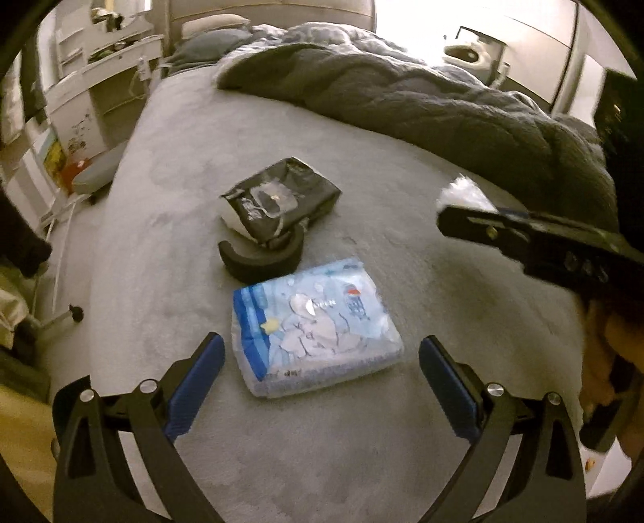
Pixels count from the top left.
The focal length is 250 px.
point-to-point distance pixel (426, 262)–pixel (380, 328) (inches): 2.8
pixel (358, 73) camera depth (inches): 9.6
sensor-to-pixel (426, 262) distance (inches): 6.0
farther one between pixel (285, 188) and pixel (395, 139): pixel (395, 139)
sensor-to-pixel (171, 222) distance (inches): 6.3
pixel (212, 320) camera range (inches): 4.7
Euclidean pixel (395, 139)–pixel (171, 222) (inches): 9.7
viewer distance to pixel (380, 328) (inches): 4.1
